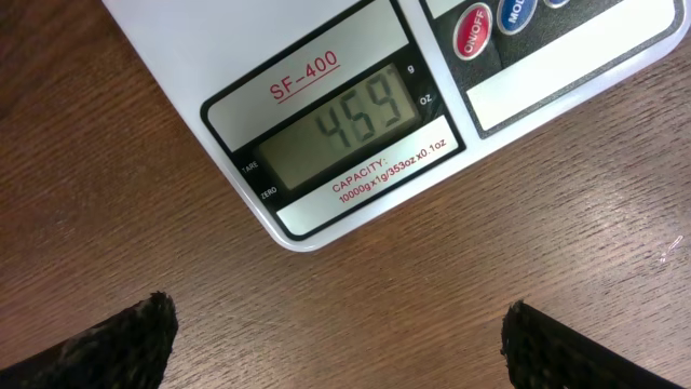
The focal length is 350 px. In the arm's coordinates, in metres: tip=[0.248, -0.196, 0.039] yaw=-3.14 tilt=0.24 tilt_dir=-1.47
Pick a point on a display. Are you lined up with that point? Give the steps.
Display: pixel (370, 111)
Spot straight below the gripper: (347, 253)
Gap right in the picture ≈ 0.007 m
Gap up in the picture ≈ 0.055 m
Picture right, in the arm's axes = (cos(yaw), sin(yaw)) = (cos(-3.14), sin(-3.14)) = (-1.000, -0.002)
Picture up, in the arm's axes = (-sin(yaw), cos(yaw)) = (0.002, -1.000)
Move = gap right · picture right + gap up · picture up = 0.007 · (-1.000, -0.002) + 0.055 · (0.002, -1.000) = (-0.007, -0.055) m
New position = tip + move = (0.248, -0.196) + (-0.007, -0.055) = (0.241, -0.251) m
Length of the move = √((-0.007)² + (-0.055)²) = 0.055 m
Lined up (within 0.02 m)? 0.055 ≥ 0.02, so no
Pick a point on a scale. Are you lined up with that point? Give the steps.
Scale: pixel (343, 97)
Spot straight below the gripper: (347, 253)
Gap right in the picture ≈ -0.002 m
Gap up in the picture ≈ 0.059 m
Picture right, in the arm's axes = (cos(yaw), sin(yaw)) = (cos(-3.14), sin(-3.14)) = (-1.000, -0.002)
Picture up, in the arm's axes = (-sin(yaw), cos(yaw)) = (0.002, -1.000)
Move = gap right · picture right + gap up · picture up = -0.002 · (-1.000, -0.002) + 0.059 · (0.002, -1.000) = (0.002, -0.059) m
New position = tip + move = (0.248, -0.196) + (0.002, -0.059) = (0.250, -0.255) m
Length of the move = √(0.002² + (-0.059)²) = 0.059 m
Lined up (within 0.02 m)? 0.059 ≥ 0.02, so no
